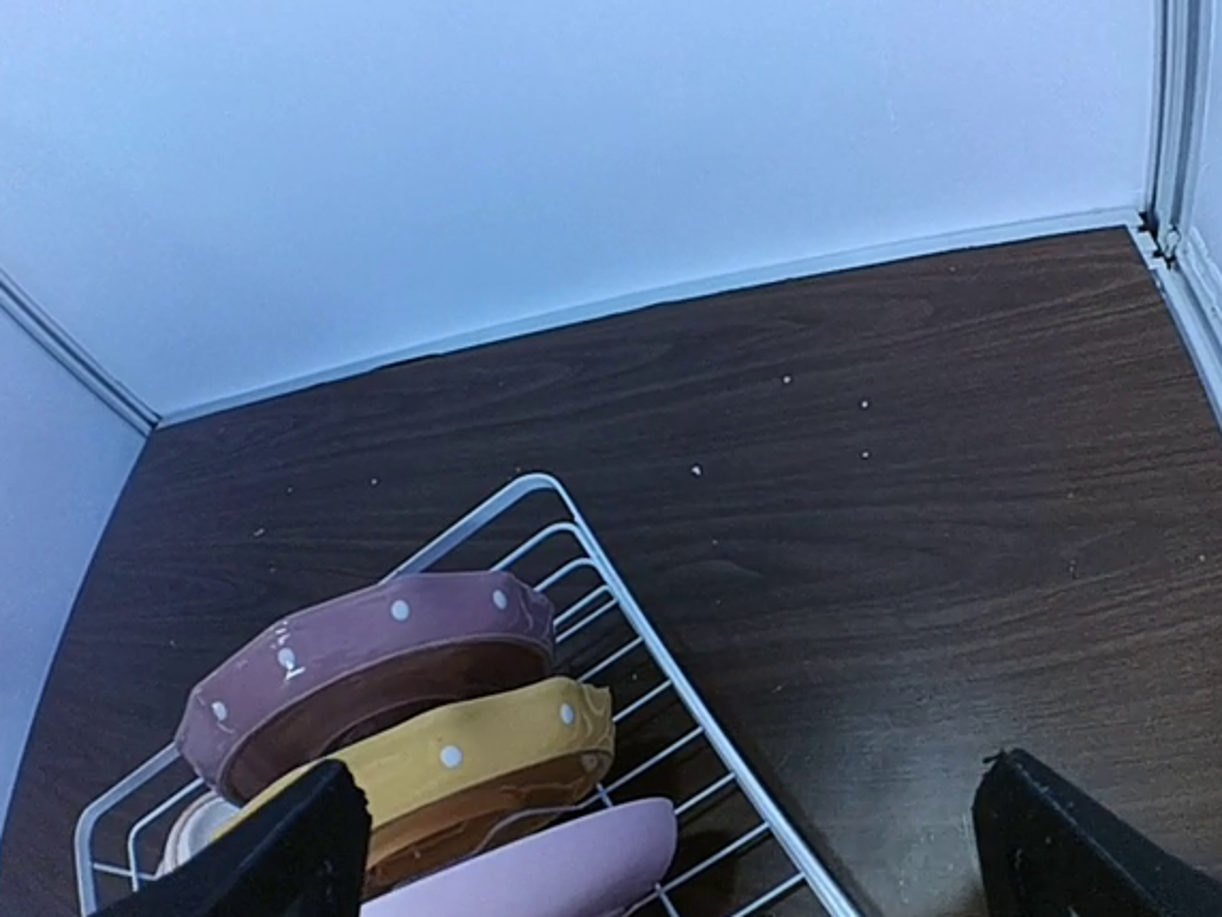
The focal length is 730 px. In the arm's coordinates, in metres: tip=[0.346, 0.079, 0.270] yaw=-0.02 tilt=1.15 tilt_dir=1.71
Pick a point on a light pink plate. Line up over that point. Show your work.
Light pink plate: pixel (558, 886)
Going straight down, the gripper lands at: (870, 886)
Error right in the picture ≈ -0.076 m
Error up in the picture ≈ -0.003 m
Picture right, in the arm's axes = (cos(yaw), sin(yaw)) = (cos(-0.02), sin(-0.02)) = (1.000, -0.020)
Picture up, in the arm's axes = (-sin(yaw), cos(yaw)) = (0.020, 1.000)
Move = error right × picture right + error up × picture up = -0.076 × (1.000, -0.020) + (-0.003) × (0.020, 1.000) = (-0.076, -0.001) m
New position = tip + move = (0.346, 0.079) + (-0.076, -0.001) = (0.270, 0.078) m
Length of the move = √((-0.076)² + (-0.001)²) = 0.076 m
Lined up before moving (within 0.02 m)? 0.076 ≥ 0.02, so no
